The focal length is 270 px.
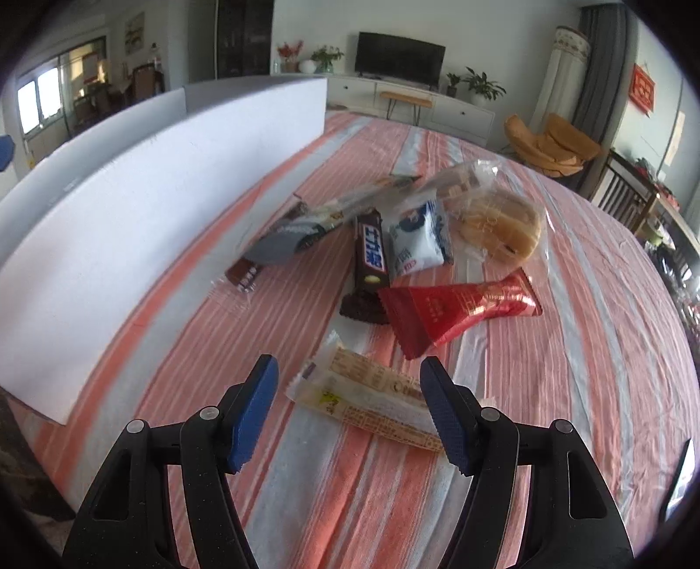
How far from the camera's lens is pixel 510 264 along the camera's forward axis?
7.56 inches

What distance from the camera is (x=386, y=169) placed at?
313mm

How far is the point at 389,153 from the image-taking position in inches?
13.86

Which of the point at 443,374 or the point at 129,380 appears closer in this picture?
the point at 443,374

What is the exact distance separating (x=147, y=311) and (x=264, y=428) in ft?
0.38

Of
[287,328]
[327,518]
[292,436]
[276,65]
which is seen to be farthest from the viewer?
[276,65]

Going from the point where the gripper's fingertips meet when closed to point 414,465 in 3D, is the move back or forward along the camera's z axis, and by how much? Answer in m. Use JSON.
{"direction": "back", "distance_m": 0.018}

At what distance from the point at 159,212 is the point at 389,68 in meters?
2.87

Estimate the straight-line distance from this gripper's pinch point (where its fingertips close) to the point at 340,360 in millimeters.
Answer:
4

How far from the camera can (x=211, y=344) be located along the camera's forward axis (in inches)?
5.64

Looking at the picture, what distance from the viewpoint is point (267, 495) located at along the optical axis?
9.5 cm

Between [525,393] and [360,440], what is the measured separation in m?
0.11

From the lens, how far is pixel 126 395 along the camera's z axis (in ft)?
0.36

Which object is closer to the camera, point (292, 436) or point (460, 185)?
point (292, 436)

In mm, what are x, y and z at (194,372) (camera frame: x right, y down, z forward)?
(-85, 47, 130)

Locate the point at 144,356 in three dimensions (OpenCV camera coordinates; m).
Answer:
(-0.125, 0.041, 0.129)

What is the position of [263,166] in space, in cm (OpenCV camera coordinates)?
(-9.0, -13.4, 26.3)

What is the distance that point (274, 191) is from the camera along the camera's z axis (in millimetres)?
253

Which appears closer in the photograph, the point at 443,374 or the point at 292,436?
the point at 443,374

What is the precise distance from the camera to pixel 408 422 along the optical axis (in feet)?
0.37

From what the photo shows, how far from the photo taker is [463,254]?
21.9 cm

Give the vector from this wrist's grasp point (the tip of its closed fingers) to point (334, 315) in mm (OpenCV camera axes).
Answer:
(-8, -20, 37)

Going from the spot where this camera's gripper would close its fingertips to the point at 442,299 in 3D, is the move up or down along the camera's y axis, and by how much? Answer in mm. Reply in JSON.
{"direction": "up", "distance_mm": 31}

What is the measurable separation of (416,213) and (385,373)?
111mm

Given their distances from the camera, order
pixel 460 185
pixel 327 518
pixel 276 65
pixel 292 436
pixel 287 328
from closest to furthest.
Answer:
pixel 327 518, pixel 292 436, pixel 287 328, pixel 460 185, pixel 276 65

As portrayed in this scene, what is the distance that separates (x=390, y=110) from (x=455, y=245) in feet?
8.54

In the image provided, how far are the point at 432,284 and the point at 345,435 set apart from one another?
0.12 m
